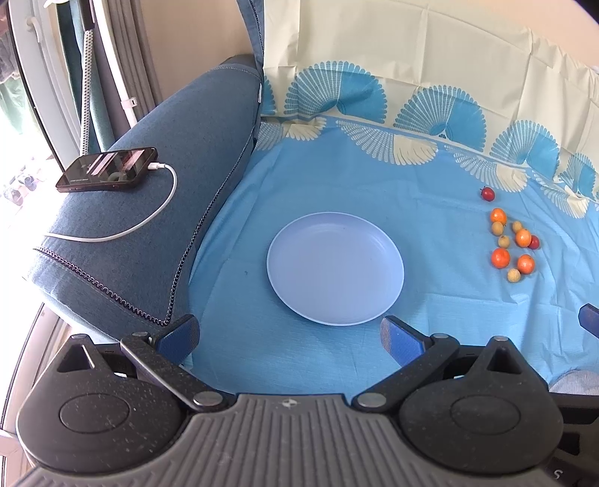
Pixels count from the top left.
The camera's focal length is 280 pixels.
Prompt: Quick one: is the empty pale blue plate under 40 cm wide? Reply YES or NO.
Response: YES

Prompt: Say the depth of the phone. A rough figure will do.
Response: 30 cm

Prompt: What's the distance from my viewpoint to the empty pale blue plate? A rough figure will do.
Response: 40 cm

